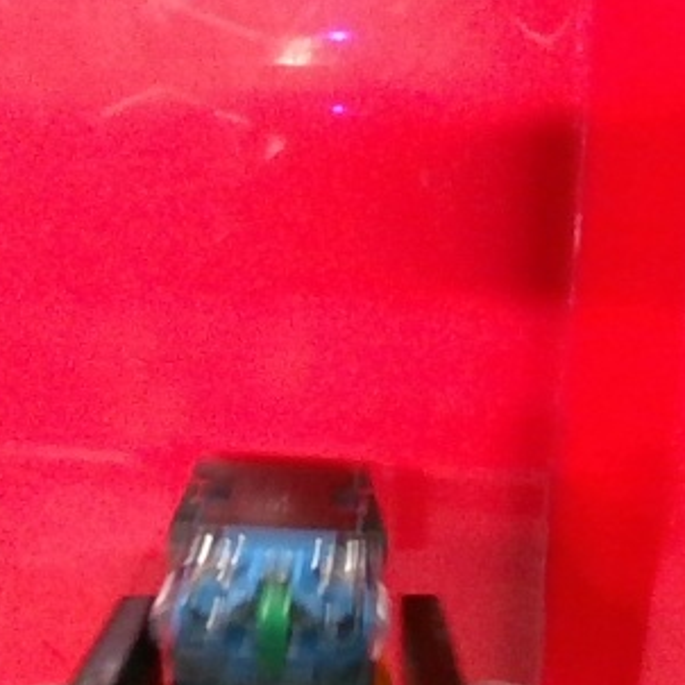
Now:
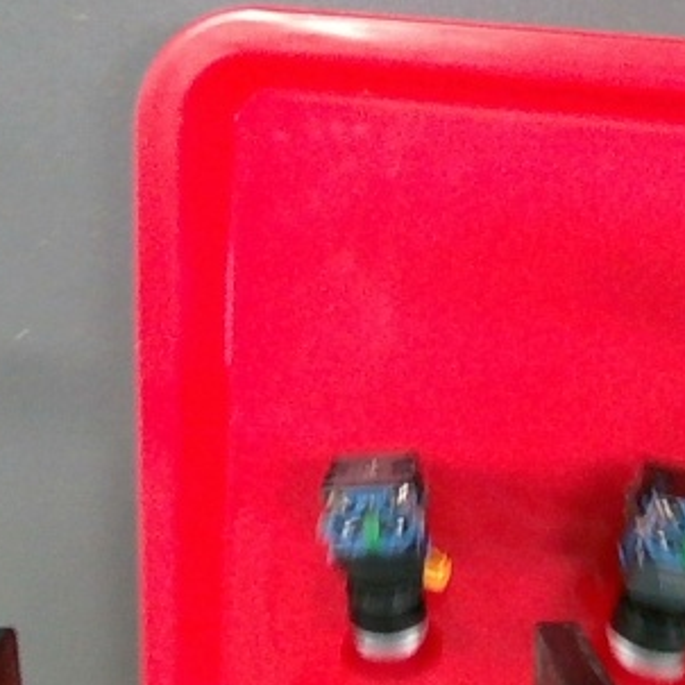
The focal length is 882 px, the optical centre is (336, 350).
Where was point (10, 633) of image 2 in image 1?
on the gripper
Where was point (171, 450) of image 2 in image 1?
out of view
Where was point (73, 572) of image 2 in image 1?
out of view
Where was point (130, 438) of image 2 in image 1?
out of view
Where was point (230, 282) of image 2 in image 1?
out of view
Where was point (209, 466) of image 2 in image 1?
out of view
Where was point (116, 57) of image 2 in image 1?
out of view
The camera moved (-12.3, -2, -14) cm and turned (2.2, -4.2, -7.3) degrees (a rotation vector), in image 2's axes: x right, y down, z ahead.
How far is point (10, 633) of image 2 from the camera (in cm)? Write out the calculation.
In image 1: it moves with the camera, so can't triangulate
Depth by eye ≈ 14.9 cm
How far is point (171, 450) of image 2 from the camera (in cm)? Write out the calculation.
In image 1: out of view, so can't triangulate
Depth by eye ≈ 30.7 cm
